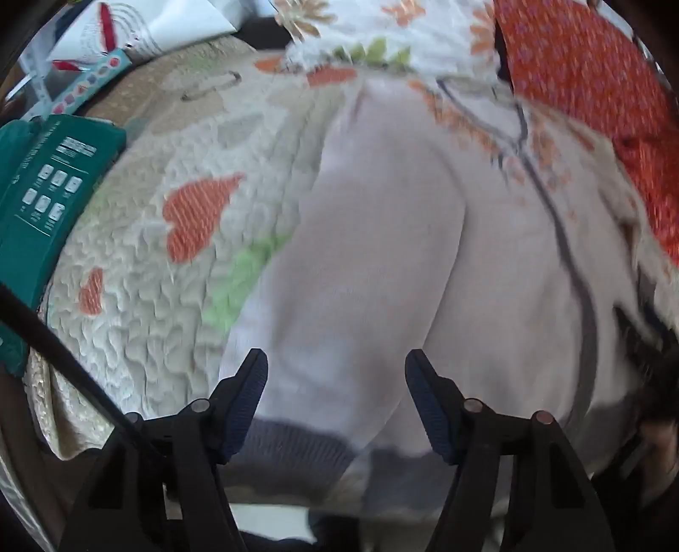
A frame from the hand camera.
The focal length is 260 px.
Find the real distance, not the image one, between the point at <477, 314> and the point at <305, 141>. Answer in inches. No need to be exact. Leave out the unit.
9
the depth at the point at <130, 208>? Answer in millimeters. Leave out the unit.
194
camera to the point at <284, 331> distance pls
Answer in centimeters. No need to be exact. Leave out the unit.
16
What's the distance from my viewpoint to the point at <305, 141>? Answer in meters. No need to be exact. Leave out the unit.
0.24
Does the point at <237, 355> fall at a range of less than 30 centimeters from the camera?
yes
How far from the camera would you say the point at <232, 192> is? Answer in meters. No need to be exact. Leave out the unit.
0.20
